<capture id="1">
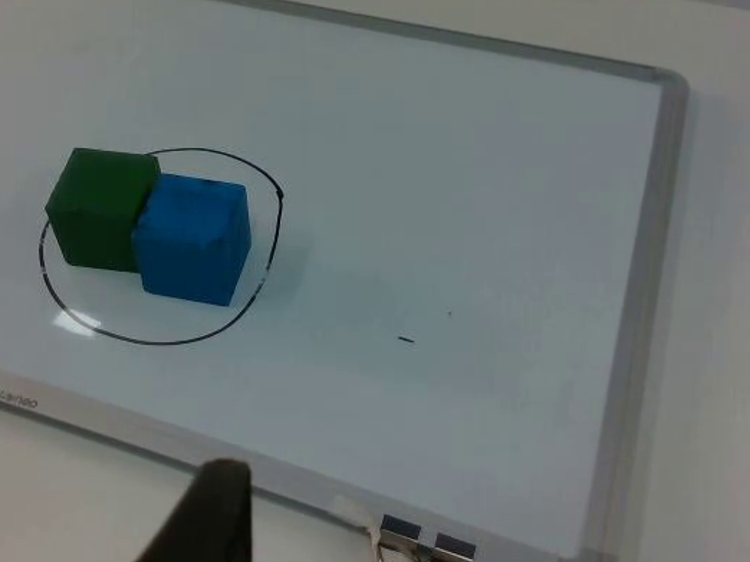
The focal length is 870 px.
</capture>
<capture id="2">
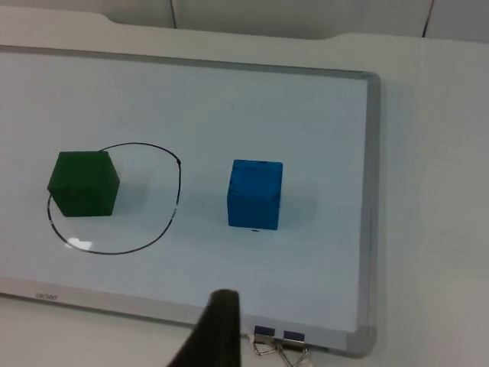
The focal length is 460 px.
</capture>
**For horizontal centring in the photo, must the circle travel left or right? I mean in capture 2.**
right

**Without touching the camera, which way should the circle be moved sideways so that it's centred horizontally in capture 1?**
right

